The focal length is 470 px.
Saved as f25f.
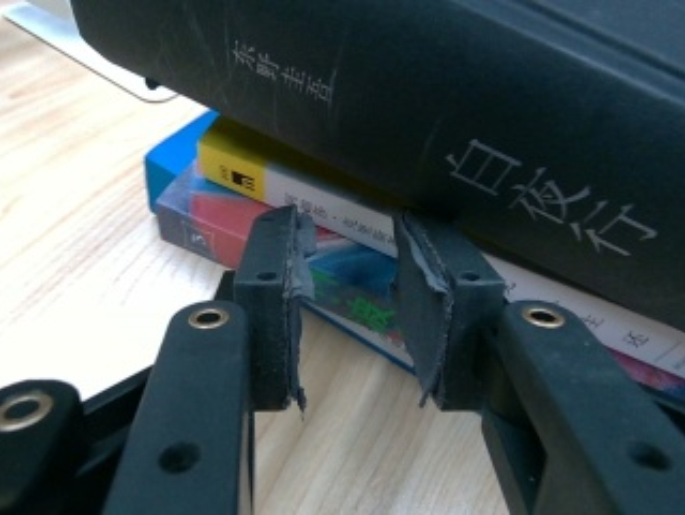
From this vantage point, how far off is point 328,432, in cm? 14.0 centimetres.
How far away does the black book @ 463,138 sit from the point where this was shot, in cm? 8.1 centimetres.
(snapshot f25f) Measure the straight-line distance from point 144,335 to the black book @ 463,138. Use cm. 12.0 centimetres.
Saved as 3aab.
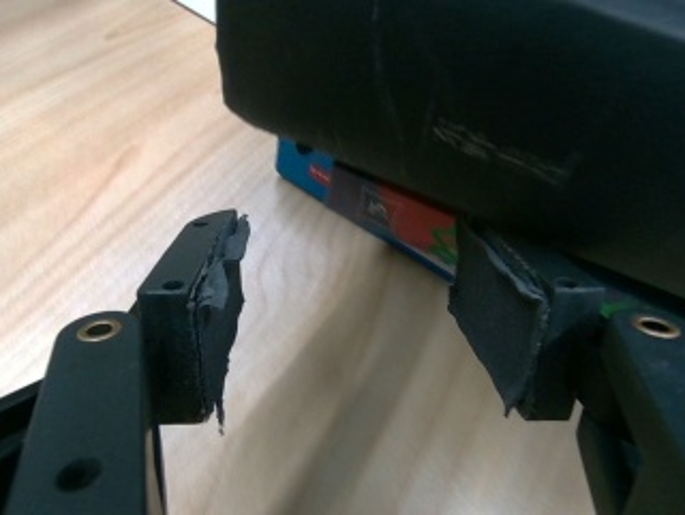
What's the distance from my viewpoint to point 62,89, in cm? 18.0 centimetres.
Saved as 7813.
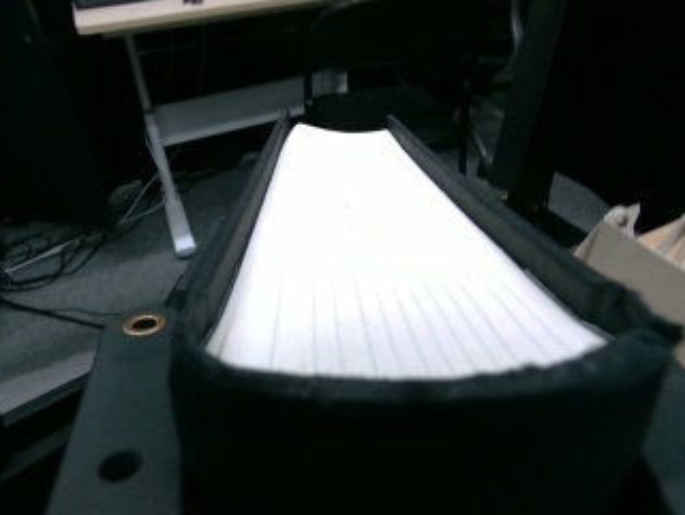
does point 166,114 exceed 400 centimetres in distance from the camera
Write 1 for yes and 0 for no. 0
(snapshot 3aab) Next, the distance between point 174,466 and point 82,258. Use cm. 7.0 centimetres.
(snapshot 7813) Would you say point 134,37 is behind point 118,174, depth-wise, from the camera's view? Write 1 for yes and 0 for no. 0
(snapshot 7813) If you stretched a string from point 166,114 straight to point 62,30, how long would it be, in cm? 47.8 centimetres.
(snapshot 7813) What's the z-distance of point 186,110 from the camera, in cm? 167.3 centimetres.
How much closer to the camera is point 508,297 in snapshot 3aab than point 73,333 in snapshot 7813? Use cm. 119.0 centimetres.
